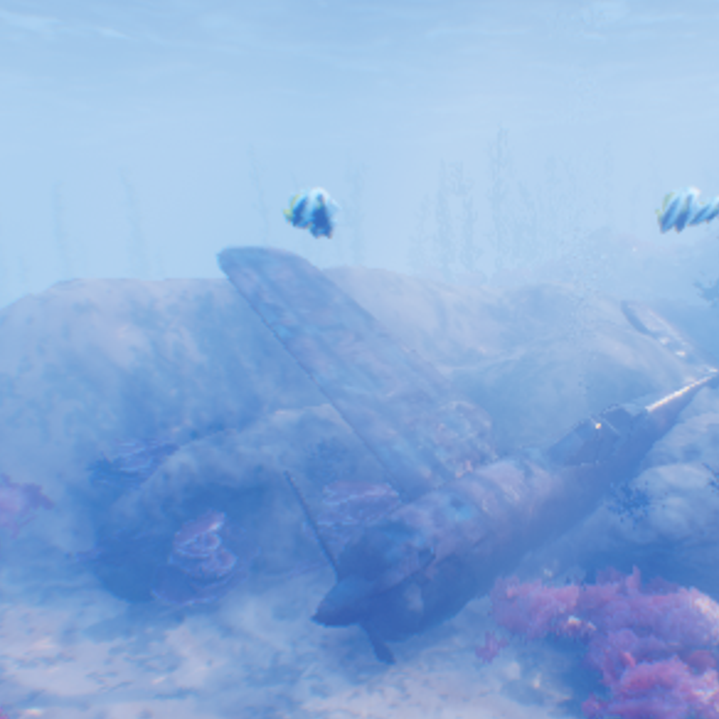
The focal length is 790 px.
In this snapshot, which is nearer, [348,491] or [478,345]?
[348,491]

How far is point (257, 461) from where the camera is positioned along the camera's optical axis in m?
12.5

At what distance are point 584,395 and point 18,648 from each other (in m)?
8.80

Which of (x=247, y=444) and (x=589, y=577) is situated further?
(x=247, y=444)

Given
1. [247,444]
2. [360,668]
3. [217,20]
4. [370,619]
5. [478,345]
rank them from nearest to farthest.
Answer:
[360,668] → [370,619] → [247,444] → [478,345] → [217,20]

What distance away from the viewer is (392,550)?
30.4 ft

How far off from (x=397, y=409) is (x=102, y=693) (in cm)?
557

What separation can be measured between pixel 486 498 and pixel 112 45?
3591cm

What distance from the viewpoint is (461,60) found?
43014 mm

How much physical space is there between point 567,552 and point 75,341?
30.4 ft

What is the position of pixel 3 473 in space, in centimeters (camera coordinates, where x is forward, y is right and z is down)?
(1314, -509, 173)

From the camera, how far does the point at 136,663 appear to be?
32.1 feet

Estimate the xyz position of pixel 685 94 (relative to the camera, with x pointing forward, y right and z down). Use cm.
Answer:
(5602, 2465, -2002)

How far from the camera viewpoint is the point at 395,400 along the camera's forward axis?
1283 centimetres

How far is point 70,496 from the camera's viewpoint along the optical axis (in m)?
13.4

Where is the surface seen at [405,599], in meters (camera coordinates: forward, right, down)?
(9.23, 0.59, 2.81)

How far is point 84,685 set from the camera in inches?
368

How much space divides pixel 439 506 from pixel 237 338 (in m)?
7.14

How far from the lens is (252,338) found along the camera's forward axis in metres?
15.9

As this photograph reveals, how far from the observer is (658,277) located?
99.3 ft

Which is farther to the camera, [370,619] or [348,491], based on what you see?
[348,491]

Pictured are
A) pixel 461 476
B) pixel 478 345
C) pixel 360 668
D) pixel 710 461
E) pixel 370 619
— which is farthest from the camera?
pixel 478 345

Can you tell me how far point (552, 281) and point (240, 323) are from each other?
789 cm
